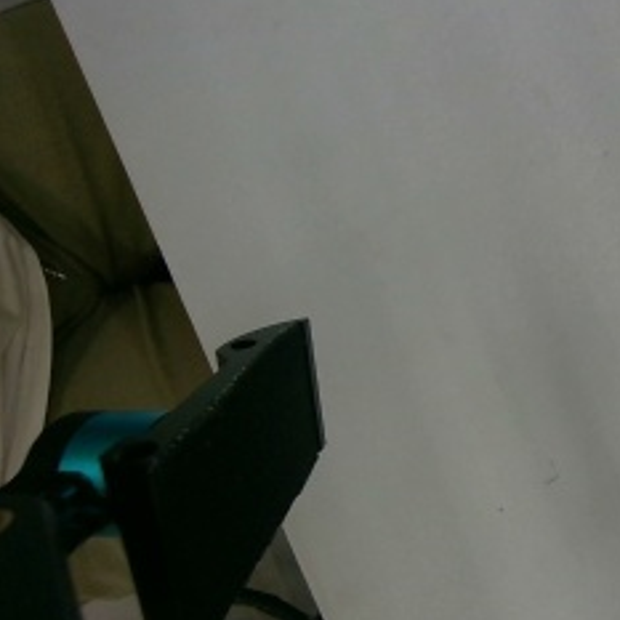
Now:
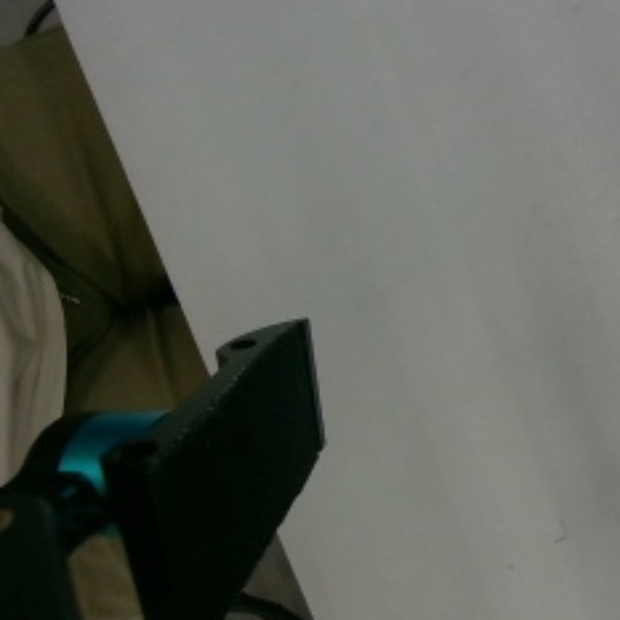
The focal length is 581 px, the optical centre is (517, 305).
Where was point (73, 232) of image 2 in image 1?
[58, 206]
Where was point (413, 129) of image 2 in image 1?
[396, 69]
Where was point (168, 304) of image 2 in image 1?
[158, 281]
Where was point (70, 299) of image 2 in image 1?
[56, 275]
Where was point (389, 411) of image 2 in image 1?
[376, 354]
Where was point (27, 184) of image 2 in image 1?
[10, 157]
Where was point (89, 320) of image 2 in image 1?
[75, 296]
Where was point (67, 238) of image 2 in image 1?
[52, 212]
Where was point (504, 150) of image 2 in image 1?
[487, 88]
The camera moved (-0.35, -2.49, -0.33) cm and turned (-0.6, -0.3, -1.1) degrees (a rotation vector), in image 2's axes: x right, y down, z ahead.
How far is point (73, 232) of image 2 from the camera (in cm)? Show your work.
Same point in image 1: (58, 206)
Lens distortion: too large to triangulate
Depth by eye ≈ 36.0 cm
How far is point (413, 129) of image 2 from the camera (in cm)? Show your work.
Same point in image 1: (396, 69)
Lens distortion: small
Corrected for the turn = (396, 69) rotated by (0.6, 0.3, 1.1) degrees = (403, 60)
Parallax in y = 60 - 129 = -69 px
Pixels from centre = 60 - 305 = -245 px
Depth = (focal length * move down - pixels from centre * move ahead) / parallax = (581 * (-2.49) - (-245) * (-0.33)) / (-69) = (-1446.69 - 80.85) / (-69) = -1527.54 / (-69) = 22.1 cm
